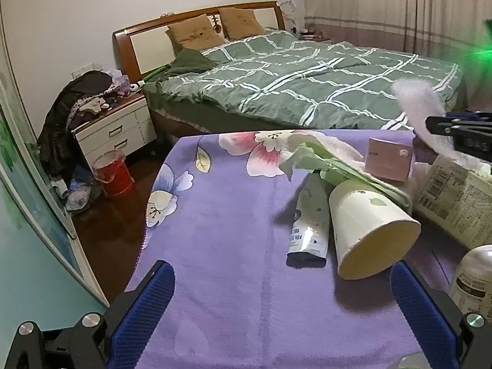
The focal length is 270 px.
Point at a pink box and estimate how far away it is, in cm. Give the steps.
Location: (390, 161)
Edge pixels: (384, 178), (392, 141)
Apparent size = sqrt((392 - 384)^2 + (178 - 141)^2) = 38 px
Actual size: about 3.9 cm
Distance = focal length * actual size / apparent size = 270 * 3.9 / 38 = 27.7 cm
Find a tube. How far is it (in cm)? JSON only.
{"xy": [310, 226], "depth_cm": 27.5}
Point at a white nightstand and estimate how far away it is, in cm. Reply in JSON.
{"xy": [115, 129], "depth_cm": 154.0}
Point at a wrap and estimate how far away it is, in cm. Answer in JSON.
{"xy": [420, 105], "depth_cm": 23.3}
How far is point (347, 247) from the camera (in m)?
0.217
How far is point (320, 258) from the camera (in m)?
0.261
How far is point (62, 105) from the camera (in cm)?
124.5
